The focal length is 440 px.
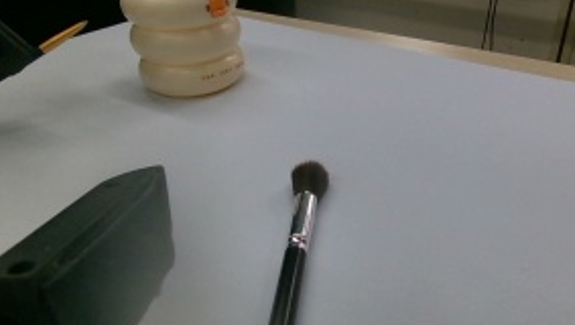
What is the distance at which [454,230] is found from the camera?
9.77 inches

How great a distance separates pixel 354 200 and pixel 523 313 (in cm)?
11.8

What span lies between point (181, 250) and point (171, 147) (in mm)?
122

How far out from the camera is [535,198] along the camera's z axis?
26.3 centimetres

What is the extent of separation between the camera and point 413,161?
1.016ft

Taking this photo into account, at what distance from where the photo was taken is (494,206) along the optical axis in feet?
0.855

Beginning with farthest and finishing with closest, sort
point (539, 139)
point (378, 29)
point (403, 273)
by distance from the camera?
point (378, 29)
point (539, 139)
point (403, 273)

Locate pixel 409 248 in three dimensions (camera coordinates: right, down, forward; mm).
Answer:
(68, 48, 240)

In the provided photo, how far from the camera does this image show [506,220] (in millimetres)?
249

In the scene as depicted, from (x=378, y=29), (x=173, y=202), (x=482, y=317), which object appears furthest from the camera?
(x=378, y=29)

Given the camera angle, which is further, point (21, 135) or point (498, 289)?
point (21, 135)

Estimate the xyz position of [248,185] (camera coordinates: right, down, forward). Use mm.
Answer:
(-25, 16, 306)

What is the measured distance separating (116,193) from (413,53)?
462 mm

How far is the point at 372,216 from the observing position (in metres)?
0.266

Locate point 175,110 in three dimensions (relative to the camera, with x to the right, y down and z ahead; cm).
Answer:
(-9.9, -4.7, 41.3)

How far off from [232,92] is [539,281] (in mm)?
316

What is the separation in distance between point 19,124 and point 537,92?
0.467 meters

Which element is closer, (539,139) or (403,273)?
(403,273)

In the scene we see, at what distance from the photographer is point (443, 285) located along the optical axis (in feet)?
0.710

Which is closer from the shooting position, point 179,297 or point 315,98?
point 179,297

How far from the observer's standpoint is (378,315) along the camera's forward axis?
0.207 meters

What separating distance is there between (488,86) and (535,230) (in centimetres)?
20.4

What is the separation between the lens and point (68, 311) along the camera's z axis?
0.062 m
